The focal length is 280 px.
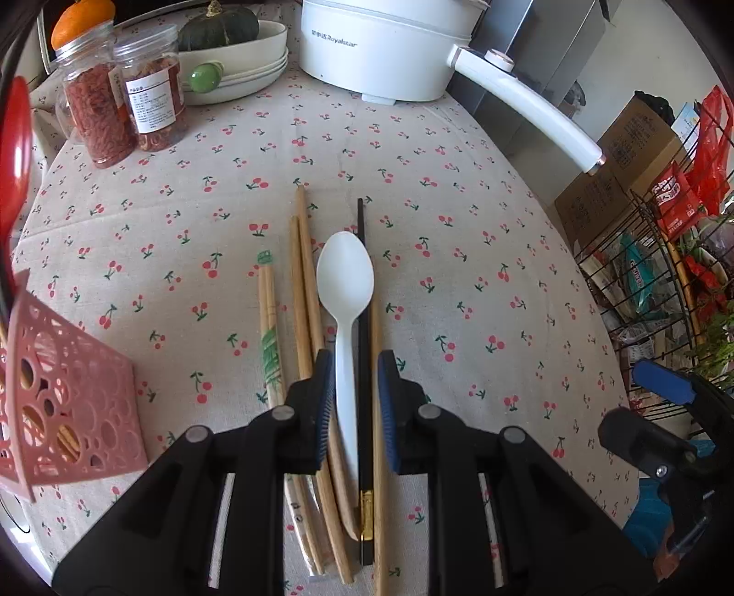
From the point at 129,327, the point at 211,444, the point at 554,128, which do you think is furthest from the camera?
the point at 554,128

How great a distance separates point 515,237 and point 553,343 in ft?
0.348

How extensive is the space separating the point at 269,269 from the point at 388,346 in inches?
3.38

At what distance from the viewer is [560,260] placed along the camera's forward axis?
236mm

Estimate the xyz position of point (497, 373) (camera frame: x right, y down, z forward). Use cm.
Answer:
(9.8, 5.9, 17.0)

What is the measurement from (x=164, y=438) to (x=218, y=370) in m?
0.055

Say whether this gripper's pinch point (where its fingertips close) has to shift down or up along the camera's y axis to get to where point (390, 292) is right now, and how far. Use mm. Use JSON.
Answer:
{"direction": "up", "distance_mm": 32}

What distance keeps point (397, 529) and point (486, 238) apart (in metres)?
0.230

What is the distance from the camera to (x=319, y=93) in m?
0.279

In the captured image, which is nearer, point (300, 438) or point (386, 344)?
point (300, 438)

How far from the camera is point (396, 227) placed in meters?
0.209

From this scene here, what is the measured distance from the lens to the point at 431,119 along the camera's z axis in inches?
11.81

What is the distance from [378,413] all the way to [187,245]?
0.162 meters

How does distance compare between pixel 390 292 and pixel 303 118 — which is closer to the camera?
pixel 390 292

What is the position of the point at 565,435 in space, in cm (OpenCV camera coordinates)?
(16.7, 11.6, 15.3)

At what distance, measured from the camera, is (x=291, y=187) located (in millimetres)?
206

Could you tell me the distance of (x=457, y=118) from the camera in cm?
32.1

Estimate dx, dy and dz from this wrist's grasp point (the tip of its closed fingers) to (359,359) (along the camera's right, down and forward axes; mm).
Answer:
(3, 6, 27)

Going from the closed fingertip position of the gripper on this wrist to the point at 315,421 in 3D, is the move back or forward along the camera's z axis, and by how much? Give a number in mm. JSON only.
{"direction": "back", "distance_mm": 51}

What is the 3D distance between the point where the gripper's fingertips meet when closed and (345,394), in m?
0.023

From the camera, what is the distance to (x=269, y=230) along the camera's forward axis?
0.608 feet

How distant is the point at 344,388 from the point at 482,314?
114 millimetres

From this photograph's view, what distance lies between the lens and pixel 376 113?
280 mm

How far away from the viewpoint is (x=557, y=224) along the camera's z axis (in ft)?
2.630

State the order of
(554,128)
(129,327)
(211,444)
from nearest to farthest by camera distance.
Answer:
1. (211,444)
2. (129,327)
3. (554,128)

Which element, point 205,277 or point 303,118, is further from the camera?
point 303,118

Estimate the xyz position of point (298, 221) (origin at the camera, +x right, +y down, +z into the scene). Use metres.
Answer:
(-0.039, -0.046, 0.189)
